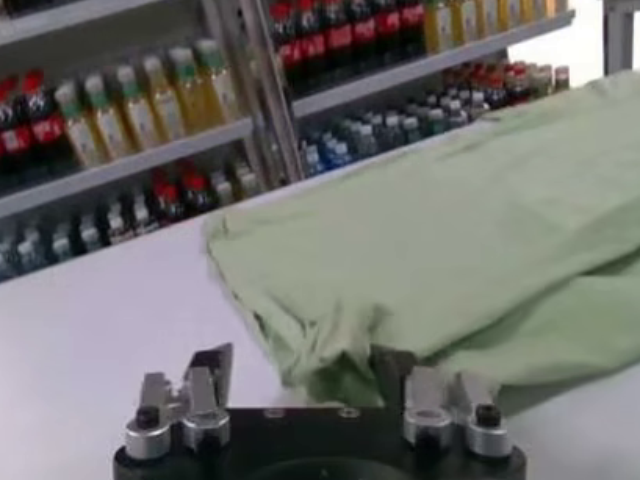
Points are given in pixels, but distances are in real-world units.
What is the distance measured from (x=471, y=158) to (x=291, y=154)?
0.782 meters

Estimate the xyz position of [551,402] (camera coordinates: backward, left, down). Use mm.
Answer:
(-240, -102, 72)

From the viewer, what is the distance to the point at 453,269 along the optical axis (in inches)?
13.28

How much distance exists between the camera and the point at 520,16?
147.5 cm

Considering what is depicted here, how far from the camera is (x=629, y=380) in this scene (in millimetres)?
243

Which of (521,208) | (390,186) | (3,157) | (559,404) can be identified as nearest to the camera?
(559,404)

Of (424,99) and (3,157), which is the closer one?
(3,157)

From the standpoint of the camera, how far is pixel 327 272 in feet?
1.208

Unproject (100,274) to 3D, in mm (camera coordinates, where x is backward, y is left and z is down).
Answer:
(-449, 198, 31)

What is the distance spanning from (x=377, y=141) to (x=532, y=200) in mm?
1074

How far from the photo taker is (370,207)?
0.456 m

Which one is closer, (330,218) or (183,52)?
(330,218)

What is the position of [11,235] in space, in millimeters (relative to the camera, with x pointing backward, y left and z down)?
(-1322, 836, -12)

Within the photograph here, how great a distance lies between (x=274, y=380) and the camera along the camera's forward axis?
28.3cm

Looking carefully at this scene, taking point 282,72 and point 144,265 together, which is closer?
point 144,265

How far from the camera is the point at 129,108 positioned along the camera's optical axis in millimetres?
1196

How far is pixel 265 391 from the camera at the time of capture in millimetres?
276

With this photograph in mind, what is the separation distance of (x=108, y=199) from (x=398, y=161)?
1150 mm

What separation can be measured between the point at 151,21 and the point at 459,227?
1345 mm

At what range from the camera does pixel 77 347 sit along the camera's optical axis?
0.352m

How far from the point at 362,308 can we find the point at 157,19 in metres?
1.403

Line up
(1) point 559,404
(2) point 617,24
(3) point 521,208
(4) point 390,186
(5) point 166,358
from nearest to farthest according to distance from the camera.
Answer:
(1) point 559,404 < (5) point 166,358 < (3) point 521,208 < (4) point 390,186 < (2) point 617,24

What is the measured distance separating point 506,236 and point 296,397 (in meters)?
0.184
